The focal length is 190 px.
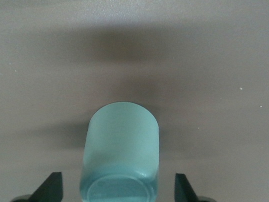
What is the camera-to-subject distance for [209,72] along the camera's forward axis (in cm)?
18.4

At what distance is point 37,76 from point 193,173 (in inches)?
8.09

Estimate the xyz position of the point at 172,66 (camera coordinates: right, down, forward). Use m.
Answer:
(0.035, -0.032, 0.182)

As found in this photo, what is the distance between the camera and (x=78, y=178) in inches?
9.15

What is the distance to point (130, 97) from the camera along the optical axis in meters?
0.194

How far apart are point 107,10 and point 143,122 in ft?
0.331

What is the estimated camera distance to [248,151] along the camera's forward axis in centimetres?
22.1

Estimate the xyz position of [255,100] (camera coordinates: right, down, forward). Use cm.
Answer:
(12.3, 0.0, 19.7)

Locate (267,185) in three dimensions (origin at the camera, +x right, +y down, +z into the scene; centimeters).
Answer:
(17.1, 10.9, 24.3)

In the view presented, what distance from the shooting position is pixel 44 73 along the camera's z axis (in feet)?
0.597

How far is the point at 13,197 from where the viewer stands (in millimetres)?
243

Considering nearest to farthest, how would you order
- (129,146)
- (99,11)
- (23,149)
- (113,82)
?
(129,146) < (99,11) < (113,82) < (23,149)

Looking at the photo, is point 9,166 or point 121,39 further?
point 9,166

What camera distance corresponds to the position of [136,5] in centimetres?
16.1

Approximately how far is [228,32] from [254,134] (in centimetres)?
11.7

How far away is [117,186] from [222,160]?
0.499ft

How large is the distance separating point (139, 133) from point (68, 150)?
3.98 inches

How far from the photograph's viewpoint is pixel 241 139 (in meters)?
0.215

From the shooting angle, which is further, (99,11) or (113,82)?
(113,82)

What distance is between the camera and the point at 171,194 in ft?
0.808

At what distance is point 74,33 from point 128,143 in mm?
105

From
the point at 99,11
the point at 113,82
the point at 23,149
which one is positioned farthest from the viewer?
the point at 23,149
